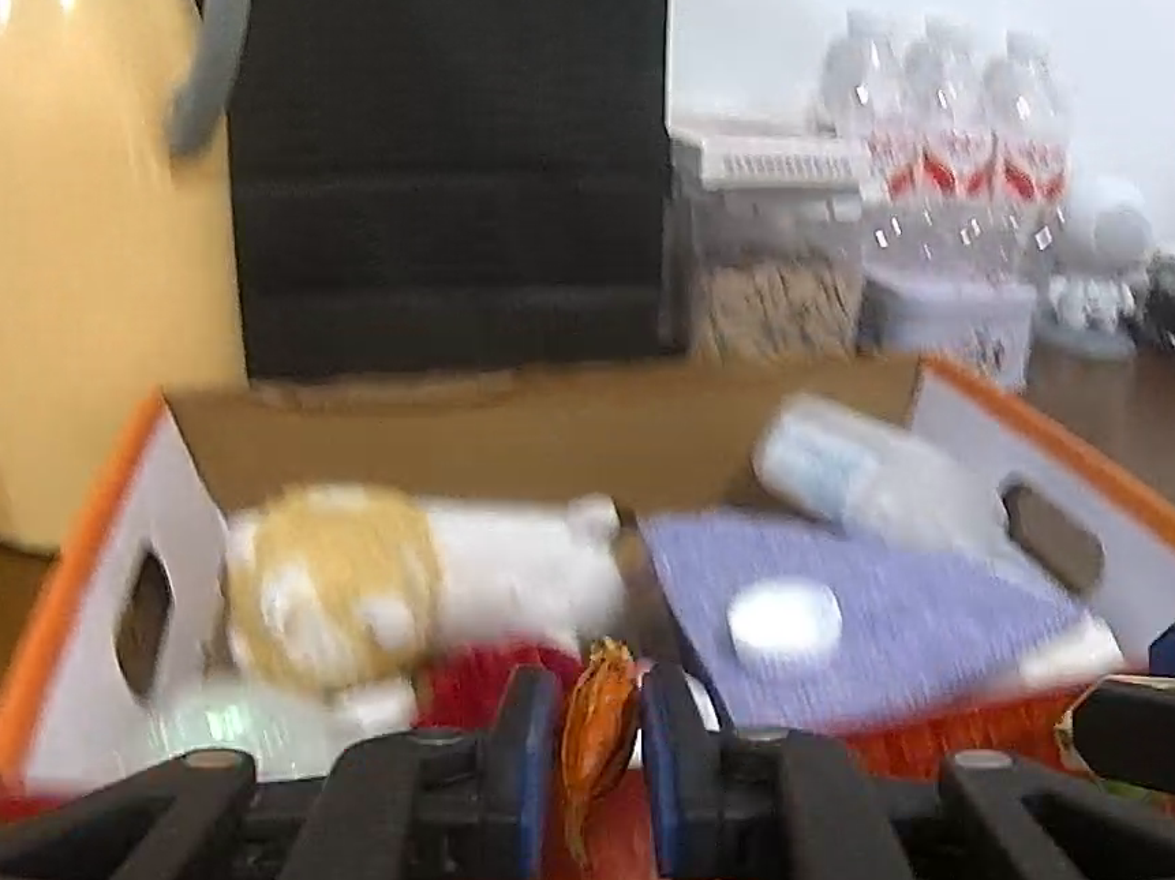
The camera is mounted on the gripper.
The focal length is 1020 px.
What is the position of the plush toy expressed in the camera frame? Axes: x right, y down, z forward. Answer in centimetres.
(-5.5, 3.6, 26.1)
Using a camera-centered coordinate system with x right, y down, z forward, where is the bottle, in centimetres?
(9.4, 1.0, 35.5)
